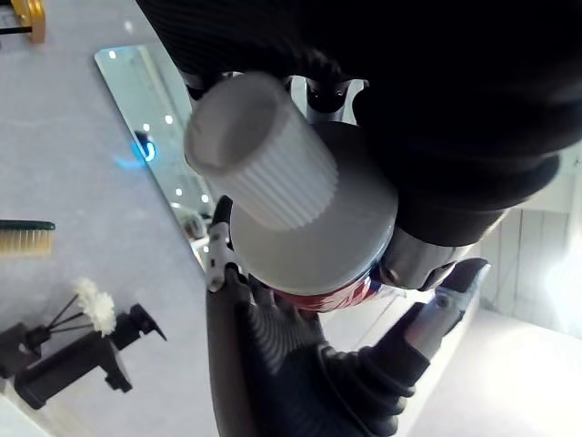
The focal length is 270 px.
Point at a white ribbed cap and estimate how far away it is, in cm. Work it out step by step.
Location: (249, 141)
Opposite edges: (205, 95), (322, 211)
Apparent span = √((322 − 205)² + (211 − 95)²) = 165 px
True span ≈ 4.3 cm
Distance = focal length × true span / apparent span = 270 × 4.3 / 165 = 7.0 cm
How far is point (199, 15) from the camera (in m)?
0.067
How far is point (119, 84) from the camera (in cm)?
49.4
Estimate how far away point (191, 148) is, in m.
0.069
